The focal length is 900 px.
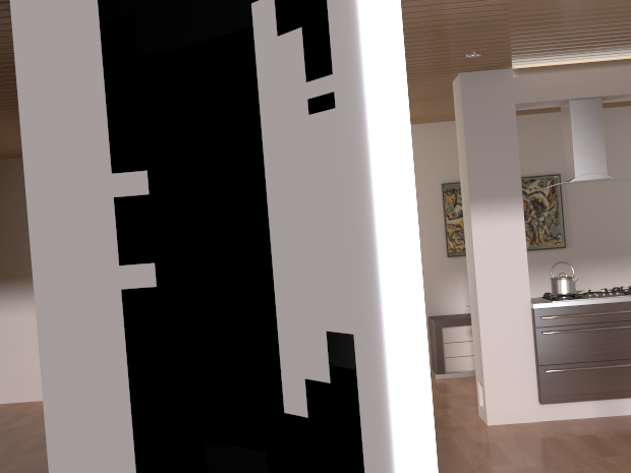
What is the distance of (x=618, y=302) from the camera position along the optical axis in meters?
6.81

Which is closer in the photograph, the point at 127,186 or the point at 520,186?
the point at 127,186

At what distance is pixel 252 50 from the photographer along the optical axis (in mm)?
3483

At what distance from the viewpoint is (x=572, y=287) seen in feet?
22.7

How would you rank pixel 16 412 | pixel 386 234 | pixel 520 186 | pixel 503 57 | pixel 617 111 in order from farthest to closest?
pixel 617 111, pixel 16 412, pixel 520 186, pixel 503 57, pixel 386 234

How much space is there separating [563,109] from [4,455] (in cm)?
522

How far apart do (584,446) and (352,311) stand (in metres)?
3.25

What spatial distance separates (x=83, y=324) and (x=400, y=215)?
1300mm

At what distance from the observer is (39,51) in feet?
11.5

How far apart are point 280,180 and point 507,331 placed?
3.89m

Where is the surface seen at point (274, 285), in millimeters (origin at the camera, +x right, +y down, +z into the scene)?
(-159, 189, 3475)

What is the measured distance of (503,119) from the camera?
691cm

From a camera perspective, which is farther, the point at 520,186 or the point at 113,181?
the point at 520,186

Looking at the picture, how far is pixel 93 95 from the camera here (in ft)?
11.5

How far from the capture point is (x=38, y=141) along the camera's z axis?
11.5 feet

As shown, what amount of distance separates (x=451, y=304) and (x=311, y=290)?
6560mm

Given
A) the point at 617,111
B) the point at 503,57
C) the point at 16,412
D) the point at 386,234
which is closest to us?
the point at 386,234

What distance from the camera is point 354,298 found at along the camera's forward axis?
347 centimetres

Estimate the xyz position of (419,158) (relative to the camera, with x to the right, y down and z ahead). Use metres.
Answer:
(1.13, -0.85, 9.85)

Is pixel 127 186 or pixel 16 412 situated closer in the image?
pixel 127 186

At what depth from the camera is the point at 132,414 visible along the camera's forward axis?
348 cm

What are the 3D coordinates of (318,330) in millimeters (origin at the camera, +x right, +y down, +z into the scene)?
(9, 361, 3471)

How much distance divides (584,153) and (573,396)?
6.08ft
